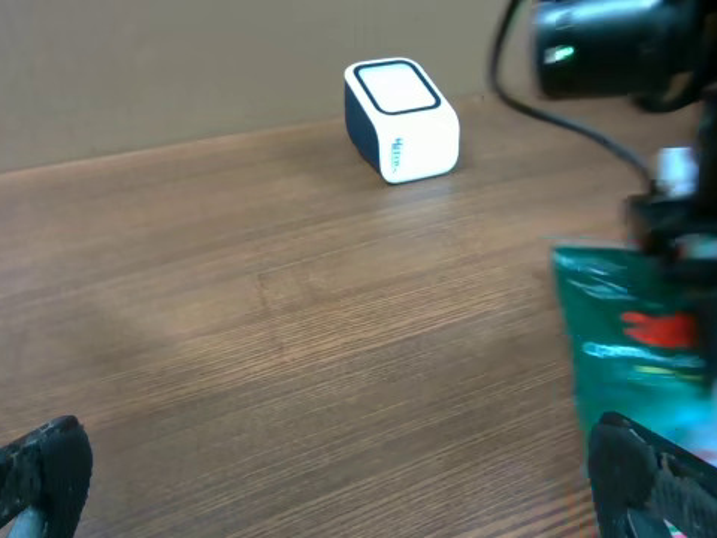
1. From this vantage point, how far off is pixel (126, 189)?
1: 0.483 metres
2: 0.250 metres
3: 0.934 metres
1
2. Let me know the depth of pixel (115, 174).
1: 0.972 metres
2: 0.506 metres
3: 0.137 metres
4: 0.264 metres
2
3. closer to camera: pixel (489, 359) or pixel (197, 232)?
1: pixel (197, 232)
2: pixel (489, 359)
2
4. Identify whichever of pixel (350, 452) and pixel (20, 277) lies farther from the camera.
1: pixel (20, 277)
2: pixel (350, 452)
1
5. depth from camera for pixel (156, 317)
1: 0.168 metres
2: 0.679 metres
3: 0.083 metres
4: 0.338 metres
4
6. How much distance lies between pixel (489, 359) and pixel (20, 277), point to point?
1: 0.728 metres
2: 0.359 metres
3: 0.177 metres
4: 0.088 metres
2
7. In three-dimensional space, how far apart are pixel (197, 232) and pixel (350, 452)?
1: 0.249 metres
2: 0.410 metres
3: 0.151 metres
1
